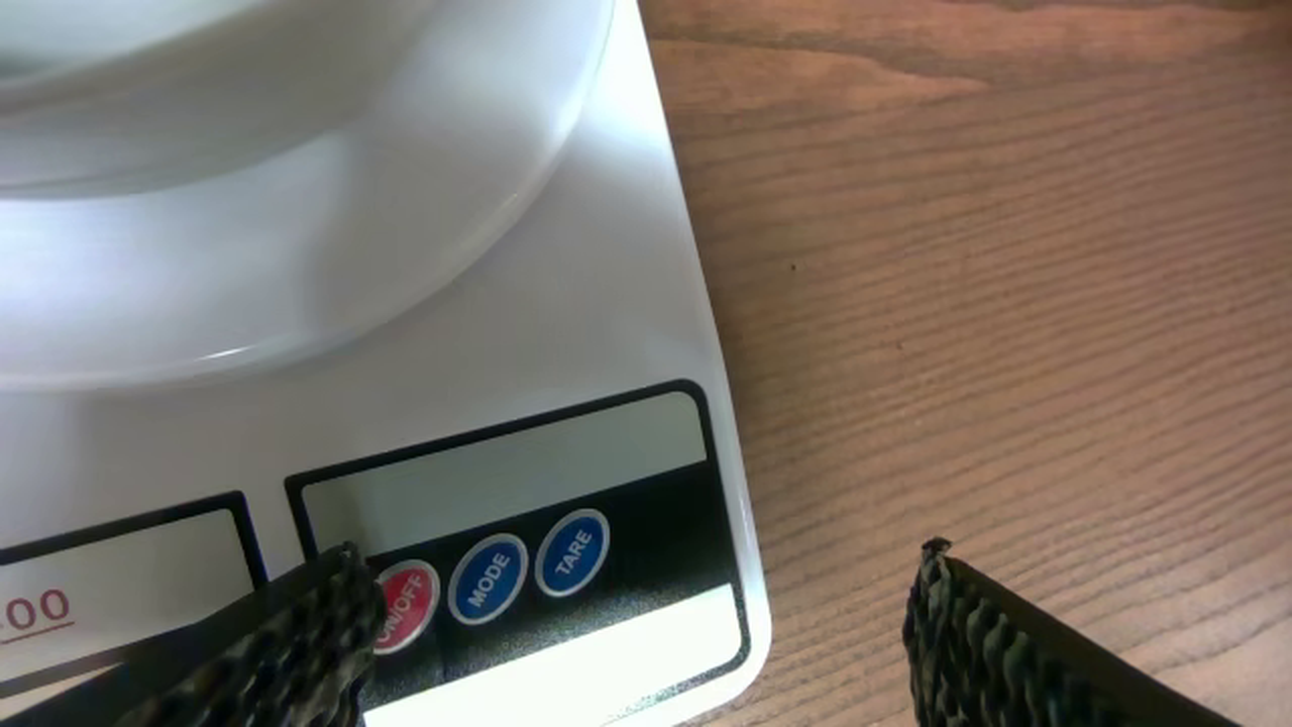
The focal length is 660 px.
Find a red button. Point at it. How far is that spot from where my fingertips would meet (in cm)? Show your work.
Where the fingertips would meet: at (645, 596), depth: about 9.5 cm
Red button: at (410, 578), depth: about 10.2 cm
Forward = object depth - fingertip depth = 10.2 - 9.5 = 0.7 cm
Right of the fingertips: about -3.7 cm
Down from the fingertips: about 0.0 cm
Straight-line distance = sqrt(forward^2 + right^2 + down^2) = sqrt(0.7^2 + (-3.7)^2 + 0.0^2) = 3.8 cm
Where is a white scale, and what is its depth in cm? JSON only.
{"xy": [495, 437], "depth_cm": 10.5}
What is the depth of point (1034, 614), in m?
0.075
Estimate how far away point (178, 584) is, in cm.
9.2
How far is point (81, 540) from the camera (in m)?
0.088
